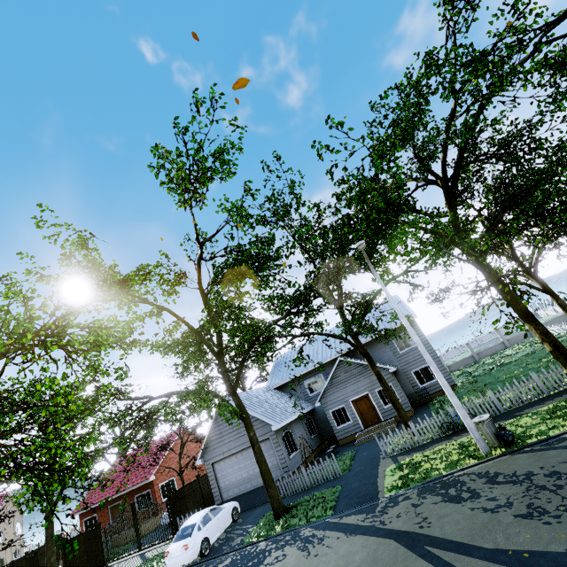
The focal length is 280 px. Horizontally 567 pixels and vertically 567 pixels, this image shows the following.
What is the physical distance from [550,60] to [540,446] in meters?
12.0

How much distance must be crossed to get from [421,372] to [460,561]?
18898 millimetres

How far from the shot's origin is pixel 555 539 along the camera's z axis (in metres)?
5.58

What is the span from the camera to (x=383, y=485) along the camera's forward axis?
38.5ft

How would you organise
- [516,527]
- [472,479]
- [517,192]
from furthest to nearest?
[517,192], [472,479], [516,527]

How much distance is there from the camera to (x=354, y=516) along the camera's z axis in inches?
409

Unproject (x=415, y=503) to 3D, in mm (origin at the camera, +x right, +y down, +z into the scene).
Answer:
(4329, 7195, 9266)

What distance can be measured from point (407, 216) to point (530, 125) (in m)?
9.17

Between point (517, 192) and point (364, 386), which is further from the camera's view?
point (364, 386)

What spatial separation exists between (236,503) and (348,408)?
10121mm

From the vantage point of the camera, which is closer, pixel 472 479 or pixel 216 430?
pixel 472 479

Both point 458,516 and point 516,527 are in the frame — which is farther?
point 458,516

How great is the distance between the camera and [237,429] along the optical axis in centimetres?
1989

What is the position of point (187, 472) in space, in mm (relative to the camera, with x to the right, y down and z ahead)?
(-9907, 19494, 29219)

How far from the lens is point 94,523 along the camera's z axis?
27.1 meters

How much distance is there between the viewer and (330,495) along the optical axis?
13.2 metres

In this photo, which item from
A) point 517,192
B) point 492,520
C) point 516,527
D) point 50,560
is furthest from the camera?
point 50,560

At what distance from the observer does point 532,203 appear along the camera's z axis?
32.0 ft

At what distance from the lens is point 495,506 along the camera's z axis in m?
7.34

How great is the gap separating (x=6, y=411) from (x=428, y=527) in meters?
11.9

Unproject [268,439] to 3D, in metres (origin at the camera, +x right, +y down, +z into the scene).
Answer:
(-0.98, 10.48, 19.00)

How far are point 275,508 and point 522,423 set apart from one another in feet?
36.9

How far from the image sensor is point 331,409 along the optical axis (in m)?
22.5
